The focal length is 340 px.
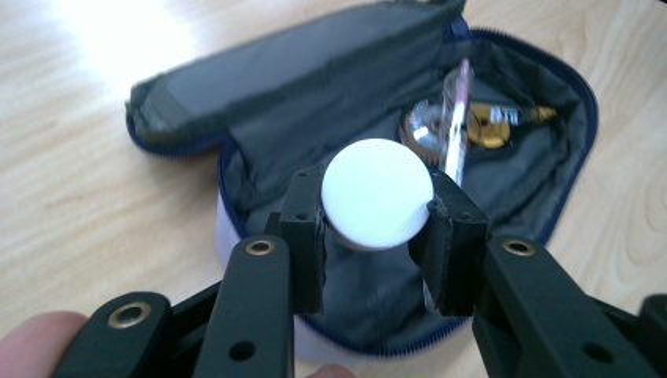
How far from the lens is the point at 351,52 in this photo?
7.25 inches

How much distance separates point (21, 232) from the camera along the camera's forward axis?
17.0 cm

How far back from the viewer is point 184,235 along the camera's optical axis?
0.175m

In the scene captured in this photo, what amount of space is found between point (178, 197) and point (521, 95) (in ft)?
0.738

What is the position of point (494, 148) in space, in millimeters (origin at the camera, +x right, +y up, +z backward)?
(93, 23, -198)

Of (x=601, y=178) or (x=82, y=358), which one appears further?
(x=601, y=178)

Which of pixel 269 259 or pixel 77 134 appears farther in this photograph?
pixel 77 134

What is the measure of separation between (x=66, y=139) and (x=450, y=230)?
0.228 metres

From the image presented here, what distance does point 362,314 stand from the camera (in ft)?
0.459

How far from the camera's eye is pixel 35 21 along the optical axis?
10.31 inches

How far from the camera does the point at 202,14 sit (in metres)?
0.279

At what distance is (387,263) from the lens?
15.8 centimetres

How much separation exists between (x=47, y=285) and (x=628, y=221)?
1.010 ft

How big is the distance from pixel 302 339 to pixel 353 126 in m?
0.124

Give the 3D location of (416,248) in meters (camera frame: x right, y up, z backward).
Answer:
(0.024, -0.017, -0.099)

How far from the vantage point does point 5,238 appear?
0.168m

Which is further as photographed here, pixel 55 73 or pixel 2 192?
pixel 55 73
